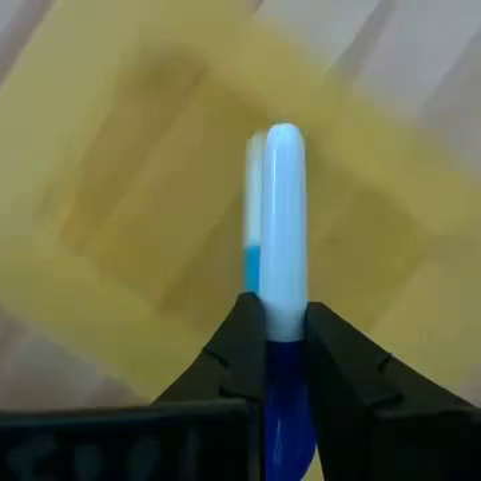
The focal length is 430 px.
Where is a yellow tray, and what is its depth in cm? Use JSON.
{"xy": [83, 215], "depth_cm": 20.7}
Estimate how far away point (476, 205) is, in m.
0.214
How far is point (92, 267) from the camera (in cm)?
21.0
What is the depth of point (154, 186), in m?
0.207
